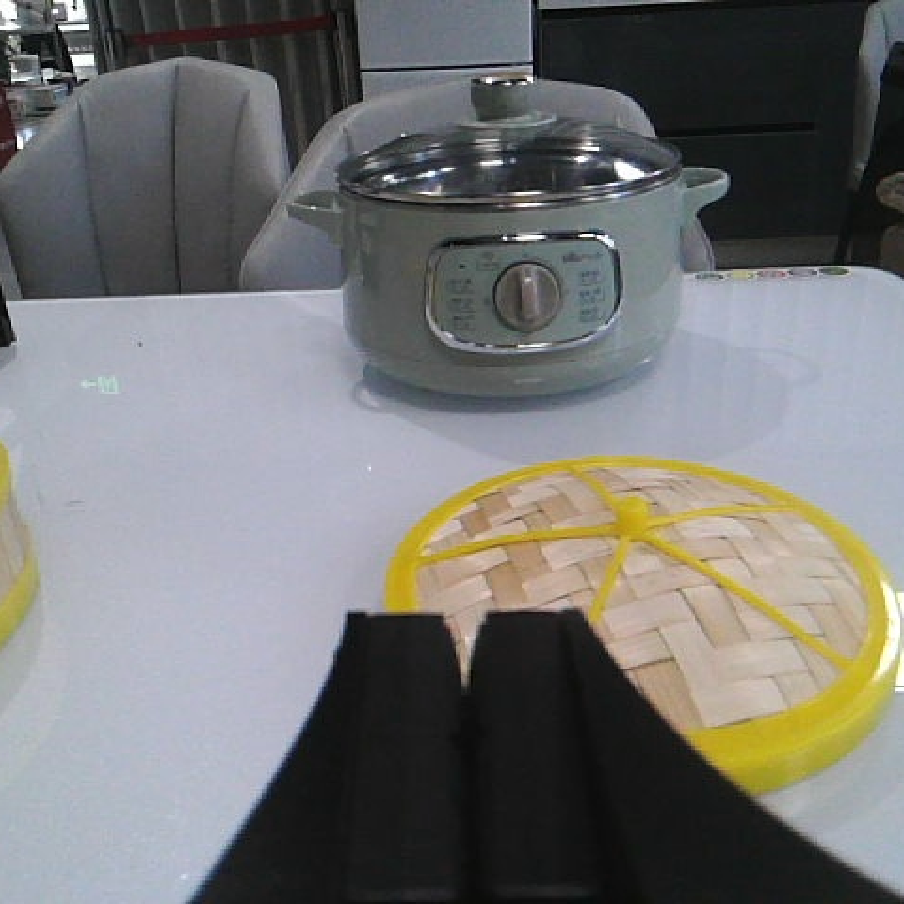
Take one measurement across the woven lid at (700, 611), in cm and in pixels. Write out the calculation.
Actual span ≈ 21.5 cm
Edges: (446, 503), (889, 692)
Span in the image = √((889 − 446)² + (692 − 503)²) = 482 px
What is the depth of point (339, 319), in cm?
79.9
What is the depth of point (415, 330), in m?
0.59
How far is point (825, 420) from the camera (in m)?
0.58
